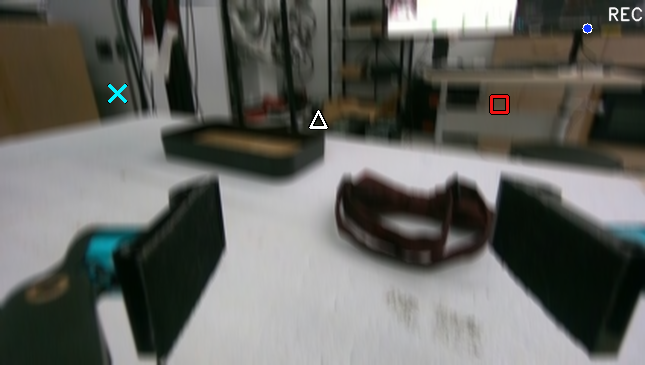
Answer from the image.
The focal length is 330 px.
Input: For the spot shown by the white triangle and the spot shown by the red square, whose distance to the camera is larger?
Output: The spot shown by the white triangle.
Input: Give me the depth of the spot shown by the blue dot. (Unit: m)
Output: About 1.4 m.
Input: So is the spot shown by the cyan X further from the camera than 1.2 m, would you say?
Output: Yep.
